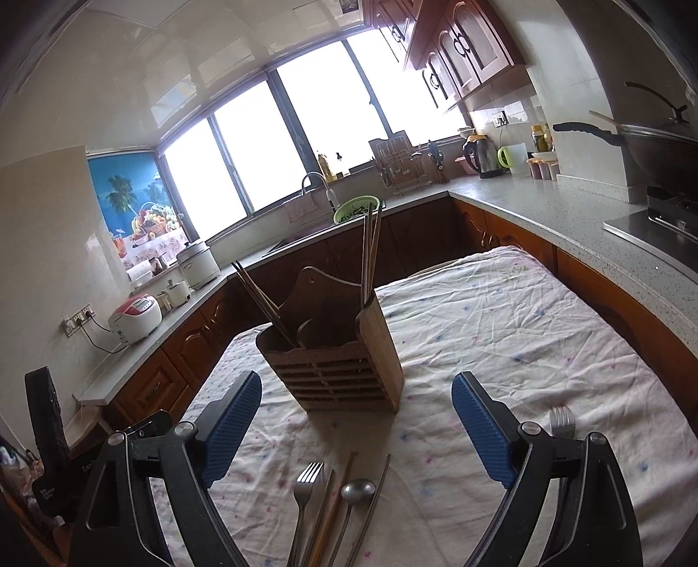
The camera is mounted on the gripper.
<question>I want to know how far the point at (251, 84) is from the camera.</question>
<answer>1.61 m</answer>
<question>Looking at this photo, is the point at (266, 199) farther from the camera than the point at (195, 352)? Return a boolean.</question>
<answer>true</answer>
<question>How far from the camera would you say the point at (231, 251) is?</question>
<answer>2.18 m</answer>
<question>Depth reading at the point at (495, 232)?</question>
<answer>0.83 m</answer>
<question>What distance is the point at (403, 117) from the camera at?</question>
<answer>1.74 m</answer>
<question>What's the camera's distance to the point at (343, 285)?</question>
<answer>0.32 m</answer>
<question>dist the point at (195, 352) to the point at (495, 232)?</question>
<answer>1.46 m</answer>
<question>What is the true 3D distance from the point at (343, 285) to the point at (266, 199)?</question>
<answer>2.14 m</answer>
